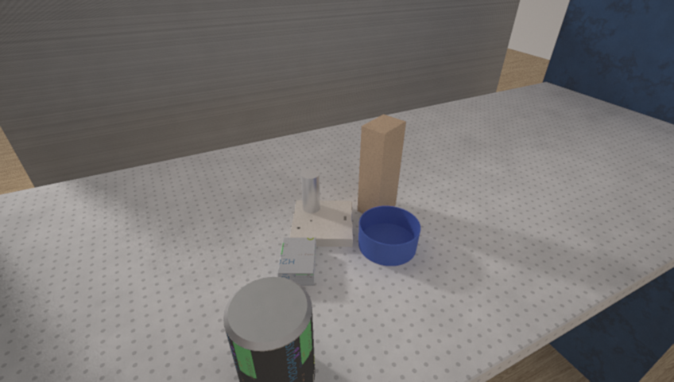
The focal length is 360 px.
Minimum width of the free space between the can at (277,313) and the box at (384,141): 23.9 centimeters
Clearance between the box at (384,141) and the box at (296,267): 10.8 centimeters
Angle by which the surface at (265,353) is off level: 88 degrees
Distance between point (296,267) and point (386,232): 15.3 centimeters
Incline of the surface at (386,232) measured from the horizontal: 0 degrees
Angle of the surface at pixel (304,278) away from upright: 1 degree
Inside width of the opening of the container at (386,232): 8.2 centimeters
